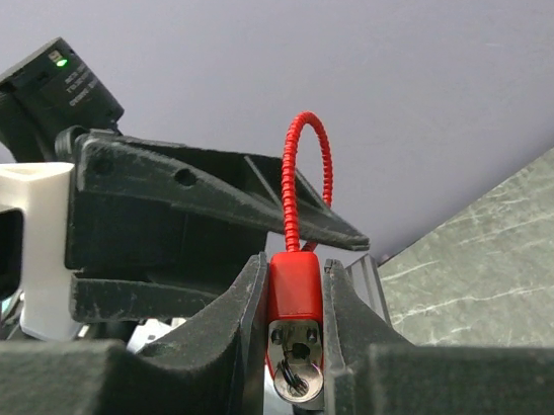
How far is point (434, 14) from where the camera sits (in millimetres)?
548

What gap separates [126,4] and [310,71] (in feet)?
0.790

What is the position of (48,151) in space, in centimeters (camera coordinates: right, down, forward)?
(-12.9, -3.2, 26.0)

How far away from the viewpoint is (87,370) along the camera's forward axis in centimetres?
3.4

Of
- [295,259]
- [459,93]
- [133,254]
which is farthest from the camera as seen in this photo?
[459,93]

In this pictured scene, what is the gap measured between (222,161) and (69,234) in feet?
0.246

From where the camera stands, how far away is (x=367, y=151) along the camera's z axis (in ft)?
2.139

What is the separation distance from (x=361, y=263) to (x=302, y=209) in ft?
1.933

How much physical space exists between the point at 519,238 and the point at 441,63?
0.843 feet

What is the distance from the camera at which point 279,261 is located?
13.5 cm

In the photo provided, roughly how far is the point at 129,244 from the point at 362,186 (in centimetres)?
52.0

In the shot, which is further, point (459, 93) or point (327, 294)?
point (459, 93)

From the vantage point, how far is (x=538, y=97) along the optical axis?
0.598 metres

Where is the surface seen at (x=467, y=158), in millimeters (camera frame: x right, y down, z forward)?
(293, -76, 652)

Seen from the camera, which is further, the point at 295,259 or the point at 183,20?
the point at 183,20

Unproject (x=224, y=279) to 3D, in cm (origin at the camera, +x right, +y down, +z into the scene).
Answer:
(-2.5, 3.5, 21.2)

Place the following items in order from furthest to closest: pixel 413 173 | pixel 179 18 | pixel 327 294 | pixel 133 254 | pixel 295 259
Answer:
pixel 413 173, pixel 179 18, pixel 133 254, pixel 295 259, pixel 327 294

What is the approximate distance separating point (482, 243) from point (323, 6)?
1.251 ft

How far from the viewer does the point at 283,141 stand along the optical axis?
648 millimetres

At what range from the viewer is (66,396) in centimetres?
3.2

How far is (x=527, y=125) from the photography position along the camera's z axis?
619 mm

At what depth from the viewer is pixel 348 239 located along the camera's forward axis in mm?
177

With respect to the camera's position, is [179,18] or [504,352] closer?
[504,352]
